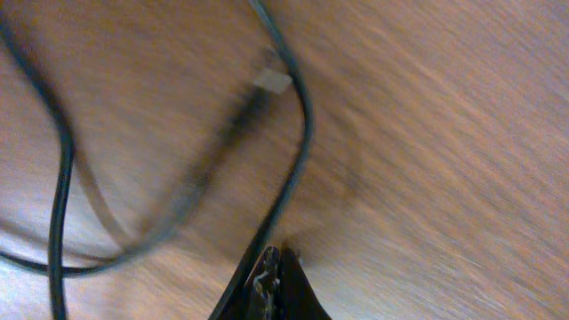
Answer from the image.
1. What depth does the camera see the point at column 18, row 116 at in cm?
10.3
2. Now find how far the point at column 344, row 179 is from the point at column 503, row 81. I need it in cm.
6.7
3. Estimate how far from the lens the point at column 344, row 179 is. I need it in cm.
10.3
4. Estimate the camera's range to the point at column 127, row 166. I need it in cm.
10.3
5. Judge whether the point at column 47, row 269 lies more than 6cm away from the camera.
yes
6. How far do you reckon the point at column 127, row 166 is from the point at column 18, row 116 in cm?
4.4
7. How far from the camera would you say the point at column 159, row 90 is in cm?
10.3
8. distance from camera to the point at column 503, row 81 in cm?
10.2
